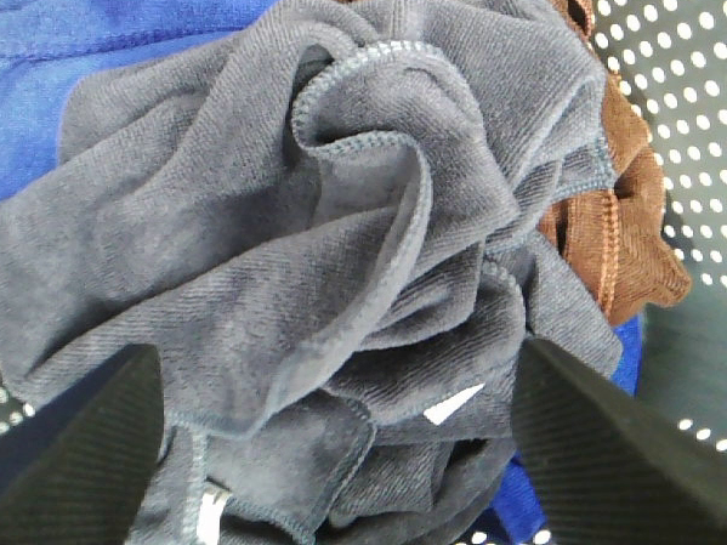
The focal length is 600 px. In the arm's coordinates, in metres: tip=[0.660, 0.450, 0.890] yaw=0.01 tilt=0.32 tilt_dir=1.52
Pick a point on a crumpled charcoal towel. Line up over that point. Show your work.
Crumpled charcoal towel: pixel (316, 231)
Going straight down, the gripper lands at: (332, 357)
Gap right in the image: about -0.004 m
Gap up in the image: about 0.028 m
Image right, in the arm's axes = (cos(yaw), sin(yaw)) = (cos(0.01), sin(0.01)) = (1.000, 0.010)
Image up, in the arm's axes = (-sin(yaw), cos(yaw)) = (-0.010, 1.000)
Move = gap right * image right + gap up * image up = -0.004 * (1.000, 0.010) + 0.028 * (-0.010, 1.000) = (-0.004, 0.028) m
Goal = tip + move = (0.660, 0.450) + (-0.004, 0.028) = (0.656, 0.478) m
Distance to move = sqrt((-0.004)^2 + 0.028^2) = 0.028 m
Lined up to begin with (within 0.02 m)? 0.028 >= 0.02, so no
